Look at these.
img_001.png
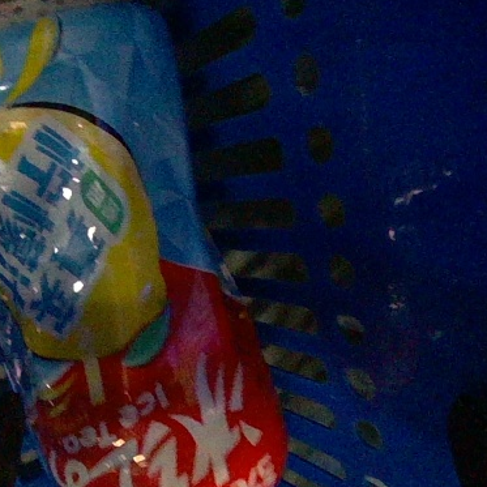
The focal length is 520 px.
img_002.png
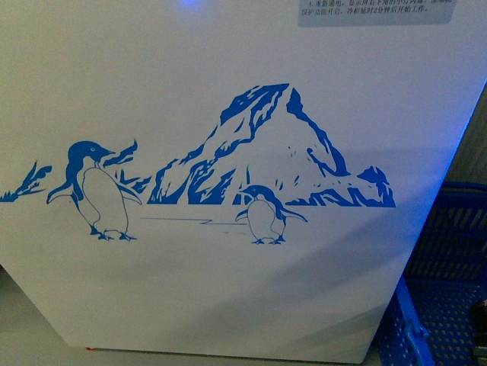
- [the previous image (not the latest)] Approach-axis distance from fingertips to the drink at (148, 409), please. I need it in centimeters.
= 0.6
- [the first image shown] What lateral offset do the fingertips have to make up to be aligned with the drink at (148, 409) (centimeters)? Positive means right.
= -1.6
